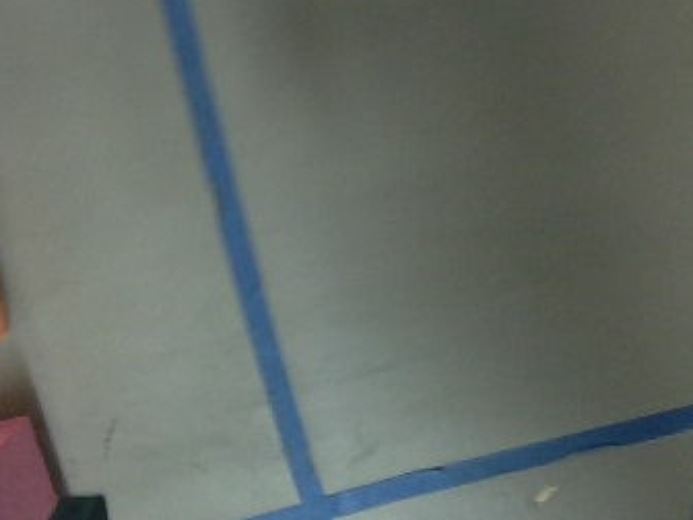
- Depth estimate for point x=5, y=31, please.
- 29.9 cm.
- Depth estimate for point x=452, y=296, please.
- 32.4 cm.
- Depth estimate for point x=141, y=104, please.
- 30.5 cm.
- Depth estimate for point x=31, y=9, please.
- 29.8 cm.
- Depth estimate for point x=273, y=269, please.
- 32.1 cm.
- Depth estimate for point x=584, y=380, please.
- 33.3 cm.
